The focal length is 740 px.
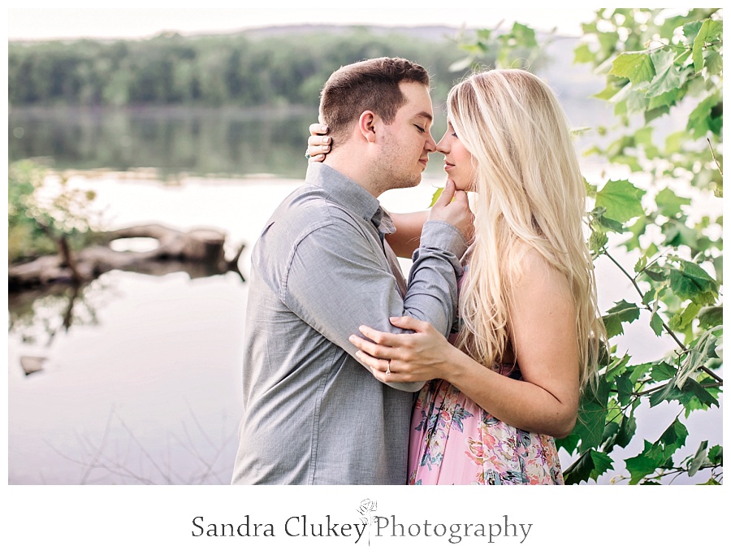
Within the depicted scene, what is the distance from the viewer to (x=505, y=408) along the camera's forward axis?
4.76ft

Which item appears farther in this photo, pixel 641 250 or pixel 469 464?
pixel 641 250

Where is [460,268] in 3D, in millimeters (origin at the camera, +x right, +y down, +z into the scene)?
(199, -23, 1551)

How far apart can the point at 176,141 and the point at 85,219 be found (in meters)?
0.87

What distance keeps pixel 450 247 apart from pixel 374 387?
12.8 inches

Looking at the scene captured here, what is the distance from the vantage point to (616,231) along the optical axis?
177 centimetres

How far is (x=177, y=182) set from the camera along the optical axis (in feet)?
18.4

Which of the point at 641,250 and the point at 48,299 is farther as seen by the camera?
the point at 48,299

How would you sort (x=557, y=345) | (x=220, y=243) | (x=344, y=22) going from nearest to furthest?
(x=557, y=345) → (x=344, y=22) → (x=220, y=243)

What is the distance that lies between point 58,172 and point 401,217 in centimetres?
394

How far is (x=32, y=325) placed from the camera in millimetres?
5156

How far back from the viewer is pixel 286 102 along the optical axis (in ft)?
15.4

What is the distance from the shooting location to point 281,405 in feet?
4.88

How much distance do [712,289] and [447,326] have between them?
825 millimetres

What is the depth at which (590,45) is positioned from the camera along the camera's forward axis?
278 cm

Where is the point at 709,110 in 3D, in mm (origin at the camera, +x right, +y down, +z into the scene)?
(985, -483, 2109)

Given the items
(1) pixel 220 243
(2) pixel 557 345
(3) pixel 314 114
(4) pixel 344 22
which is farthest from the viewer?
(1) pixel 220 243

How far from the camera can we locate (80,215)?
17.3ft

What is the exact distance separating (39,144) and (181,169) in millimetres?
992

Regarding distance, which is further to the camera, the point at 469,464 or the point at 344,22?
the point at 344,22

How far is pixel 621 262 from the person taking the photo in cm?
323

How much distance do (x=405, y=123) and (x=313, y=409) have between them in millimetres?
661

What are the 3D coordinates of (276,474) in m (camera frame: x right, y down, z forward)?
(-0.18, 0.40, 1.51)
